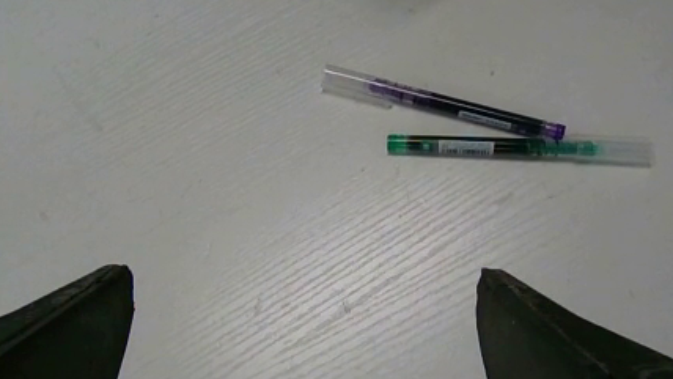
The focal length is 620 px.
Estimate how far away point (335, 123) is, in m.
0.36
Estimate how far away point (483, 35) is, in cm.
37.0
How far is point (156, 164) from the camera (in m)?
0.37
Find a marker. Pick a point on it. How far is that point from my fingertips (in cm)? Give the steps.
Where the fingertips would meet: at (300, 281), depth ~ 14.9 cm
Marker: at (351, 84), depth ~ 36.6 cm
Forward = object depth - fingertip depth = 36.6 - 14.9 = 21.7 cm
Right of the fingertips ~ 2.2 cm
Down from the fingertips ~ -9.2 cm
Distance = sqrt(forward**2 + right**2 + down**2) = sqrt(21.7**2 + 2.2**2 + (-9.2)**2) = 23.7 cm
